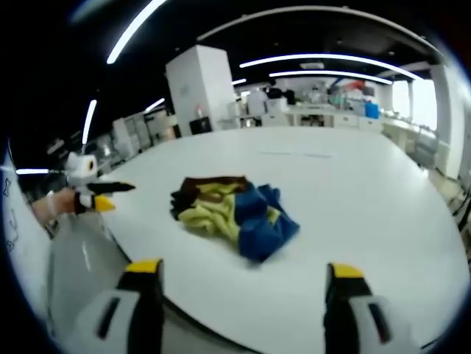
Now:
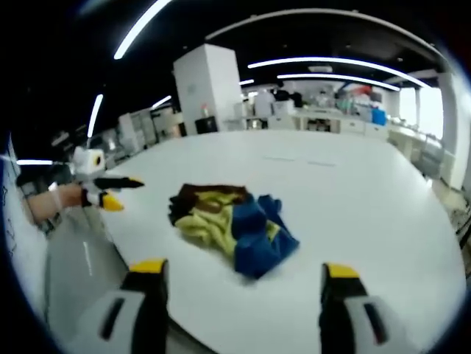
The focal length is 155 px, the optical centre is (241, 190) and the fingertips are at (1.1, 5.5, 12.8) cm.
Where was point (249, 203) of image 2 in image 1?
[250, 191]
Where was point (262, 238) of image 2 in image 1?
[264, 223]
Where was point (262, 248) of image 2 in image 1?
[264, 232]
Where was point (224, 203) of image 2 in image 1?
[225, 193]
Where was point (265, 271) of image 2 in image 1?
[268, 254]
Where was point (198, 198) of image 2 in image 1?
[199, 191]
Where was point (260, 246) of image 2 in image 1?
[262, 230]
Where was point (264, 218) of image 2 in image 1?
[264, 204]
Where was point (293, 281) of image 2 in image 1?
[296, 264]
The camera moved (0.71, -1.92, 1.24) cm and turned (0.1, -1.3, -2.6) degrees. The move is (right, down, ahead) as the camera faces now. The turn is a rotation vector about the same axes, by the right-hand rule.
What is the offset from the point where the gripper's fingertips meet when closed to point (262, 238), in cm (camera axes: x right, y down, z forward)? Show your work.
Same point in image 1: (264, 223)
Lens distortion: too large to triangulate
Estimated depth ≈ 22.2 cm
Right of the camera ≈ 3.1 cm
Down from the camera ≈ 7.2 cm
From the fingertips = (right, down, depth) − fingertips = (3.1, 7.2, 22.2) − (1.1, 5.5, 12.8) = (2.0, 1.7, 9.4) cm
Between the fingers? no
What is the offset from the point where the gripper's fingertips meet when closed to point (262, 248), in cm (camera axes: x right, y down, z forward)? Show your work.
Same point in image 1: (264, 232)
Lens distortion: too large to triangulate
Estimated depth ≈ 20.7 cm
Right of the camera ≈ 2.9 cm
Down from the camera ≈ 8.2 cm
From the fingertips = (right, down, depth) − fingertips = (2.9, 8.2, 20.7) − (1.1, 5.5, 12.8) = (1.8, 2.7, 7.9) cm
Between the fingers? no
